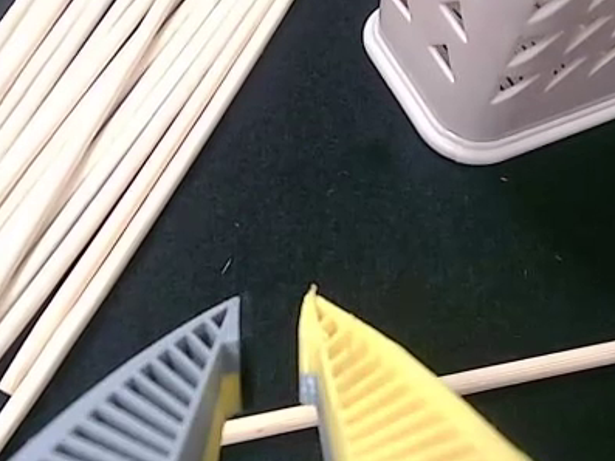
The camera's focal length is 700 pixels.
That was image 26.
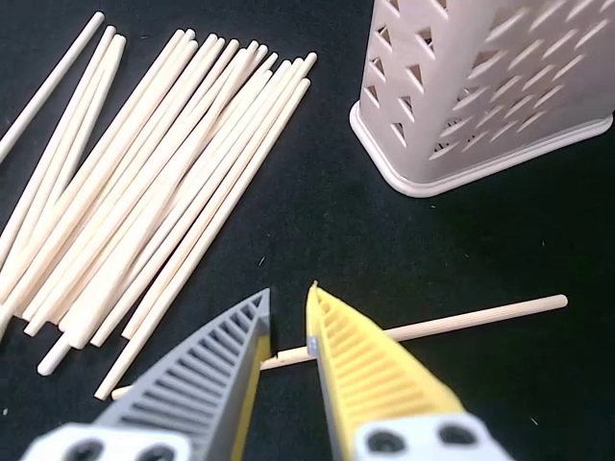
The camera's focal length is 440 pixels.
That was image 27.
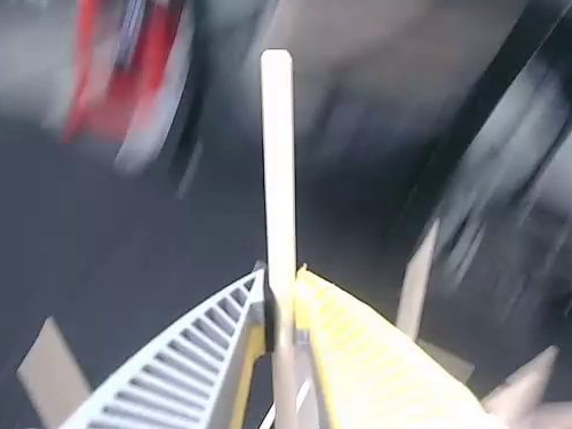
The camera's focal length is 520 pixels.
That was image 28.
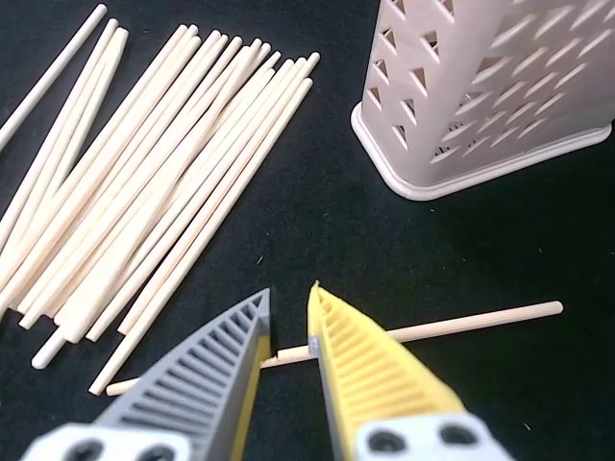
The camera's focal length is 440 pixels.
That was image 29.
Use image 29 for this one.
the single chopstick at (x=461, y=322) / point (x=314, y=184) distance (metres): 0.09
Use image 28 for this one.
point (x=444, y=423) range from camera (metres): 0.08
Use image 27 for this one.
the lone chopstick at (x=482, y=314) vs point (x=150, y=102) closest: lone chopstick at (x=482, y=314)
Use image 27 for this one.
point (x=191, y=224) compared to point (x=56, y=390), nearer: point (x=56, y=390)
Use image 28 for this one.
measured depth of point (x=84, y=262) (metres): 0.42
